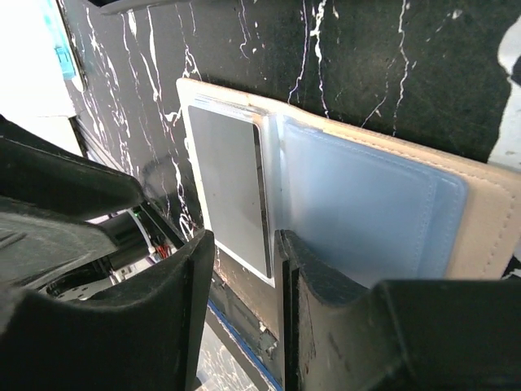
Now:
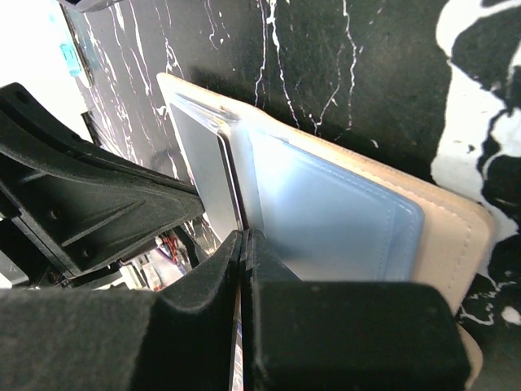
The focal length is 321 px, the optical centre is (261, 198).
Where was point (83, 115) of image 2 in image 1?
[70, 119]
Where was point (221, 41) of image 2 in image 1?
[254, 50]
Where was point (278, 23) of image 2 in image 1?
[323, 36]
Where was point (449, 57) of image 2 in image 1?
[510, 74]
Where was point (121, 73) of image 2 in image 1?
[125, 78]
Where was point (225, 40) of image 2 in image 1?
[259, 50]
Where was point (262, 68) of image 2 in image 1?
[299, 78]
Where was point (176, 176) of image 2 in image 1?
[179, 182]
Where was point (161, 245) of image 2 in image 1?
[153, 254]
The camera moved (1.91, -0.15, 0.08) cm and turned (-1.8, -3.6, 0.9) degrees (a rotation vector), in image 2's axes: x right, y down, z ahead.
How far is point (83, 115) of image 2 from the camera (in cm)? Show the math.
Same point in image 1: (70, 119)
Lens distortion: small
With the camera's turn undone = (70, 119) rotated by (1.8, 3.6, -0.9) degrees = (94, 114)
Shift in x = 94 - 83 = 11 px
Pixels from centre = 94 - 261 = -167 px
Depth = (focal length * move right - pixels from centre * move ahead) / shift = (321 * 1.91 - (-167) * 0.08) / 11 = (613.11 - (-13.36)) / 11 = 626.47 / 11 = 57.0 cm
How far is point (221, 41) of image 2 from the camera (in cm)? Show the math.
Same point in image 1: (254, 50)
Lens distortion: small
With the camera's turn undone = (254, 50) rotated by (1.8, 3.6, -0.9) degrees = (272, 37)
Shift in x = 272 - 221 = 51 px
Pixels from centre = 272 - 261 = 11 px
Depth = (focal length * move right - pixels from centre * move ahead) / shift = (321 * 1.91 - 11 * 0.08) / 51 = (613.11 - 0.88) / 51 = 612.23 / 51 = 12.0 cm
